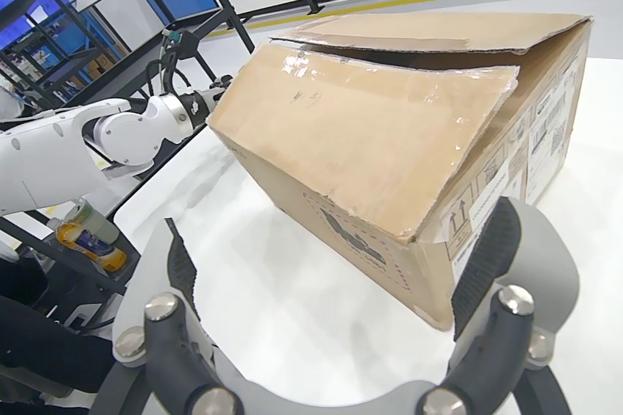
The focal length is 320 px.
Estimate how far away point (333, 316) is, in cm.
33.6
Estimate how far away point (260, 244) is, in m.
0.437
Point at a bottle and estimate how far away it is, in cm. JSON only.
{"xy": [117, 261], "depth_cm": 86.4}
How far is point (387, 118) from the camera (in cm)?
21.8
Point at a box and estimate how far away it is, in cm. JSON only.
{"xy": [387, 130], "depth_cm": 21.3}
